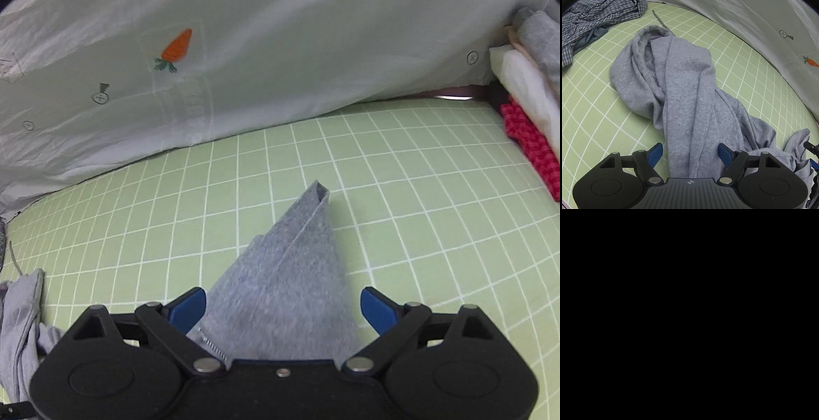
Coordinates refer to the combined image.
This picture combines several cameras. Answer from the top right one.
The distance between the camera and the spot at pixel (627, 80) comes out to 17 centimetres.
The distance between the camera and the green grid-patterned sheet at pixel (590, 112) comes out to 16 centimetres.
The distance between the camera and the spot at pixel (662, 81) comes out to 16 centimetres.
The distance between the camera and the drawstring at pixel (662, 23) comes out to 26 centimetres.
